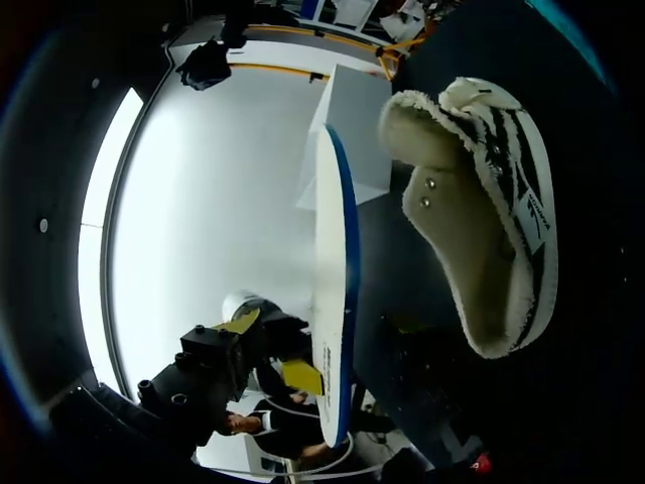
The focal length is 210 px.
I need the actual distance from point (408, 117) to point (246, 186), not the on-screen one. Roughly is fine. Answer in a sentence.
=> It comes to 1.5 metres.
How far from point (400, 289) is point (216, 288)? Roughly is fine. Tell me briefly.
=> Looks like 1.5 metres.
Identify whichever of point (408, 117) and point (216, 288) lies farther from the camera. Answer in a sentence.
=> The more distant is point (216, 288).
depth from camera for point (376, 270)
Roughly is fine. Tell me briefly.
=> About 0.4 metres from the camera.
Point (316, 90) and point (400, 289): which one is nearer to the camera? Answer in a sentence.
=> Point (400, 289) is closest.
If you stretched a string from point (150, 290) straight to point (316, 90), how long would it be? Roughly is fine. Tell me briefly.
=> ~2.3 metres
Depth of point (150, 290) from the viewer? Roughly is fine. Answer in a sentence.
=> It's about 1.2 metres away.
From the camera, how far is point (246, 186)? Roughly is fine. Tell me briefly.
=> Estimated at 1.5 metres.
